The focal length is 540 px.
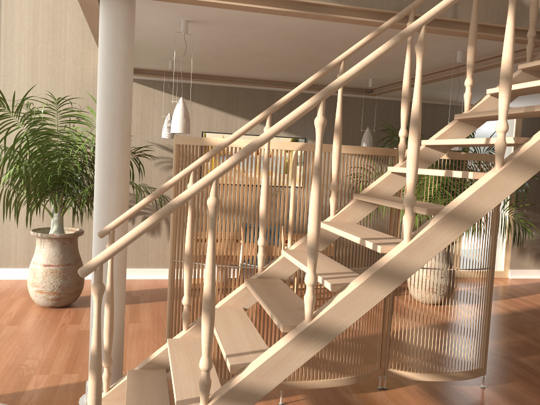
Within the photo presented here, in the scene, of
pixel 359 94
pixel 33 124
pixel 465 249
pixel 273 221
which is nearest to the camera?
pixel 273 221

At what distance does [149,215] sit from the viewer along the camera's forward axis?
650cm

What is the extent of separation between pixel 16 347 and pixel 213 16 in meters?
2.86

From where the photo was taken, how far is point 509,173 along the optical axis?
7.78 ft

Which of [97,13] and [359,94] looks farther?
[359,94]

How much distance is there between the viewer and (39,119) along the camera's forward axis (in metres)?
4.97

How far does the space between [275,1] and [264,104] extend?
3512mm

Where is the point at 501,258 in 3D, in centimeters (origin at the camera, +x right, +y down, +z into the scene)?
(329, 79, 770)

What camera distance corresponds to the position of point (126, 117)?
124 inches

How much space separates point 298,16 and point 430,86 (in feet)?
10.1

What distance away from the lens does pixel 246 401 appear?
7.18ft

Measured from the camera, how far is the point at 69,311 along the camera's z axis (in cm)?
510

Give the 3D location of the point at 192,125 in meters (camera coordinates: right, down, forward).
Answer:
(-0.93, -0.92, 6.51)

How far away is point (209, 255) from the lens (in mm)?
2114

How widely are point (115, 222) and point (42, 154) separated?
8.52 feet

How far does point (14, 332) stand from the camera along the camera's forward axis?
445 cm

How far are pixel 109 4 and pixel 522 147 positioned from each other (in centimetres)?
230

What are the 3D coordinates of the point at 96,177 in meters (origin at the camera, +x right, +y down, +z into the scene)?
(-1.02, -0.15, 3.16)

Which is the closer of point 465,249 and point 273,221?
point 273,221

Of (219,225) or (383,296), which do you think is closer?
(383,296)

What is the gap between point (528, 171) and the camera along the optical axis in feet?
7.84

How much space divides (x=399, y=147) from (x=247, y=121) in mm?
3618

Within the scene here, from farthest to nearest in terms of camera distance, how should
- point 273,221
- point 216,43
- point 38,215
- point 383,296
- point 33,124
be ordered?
point 38,215 → point 33,124 → point 216,43 → point 273,221 → point 383,296
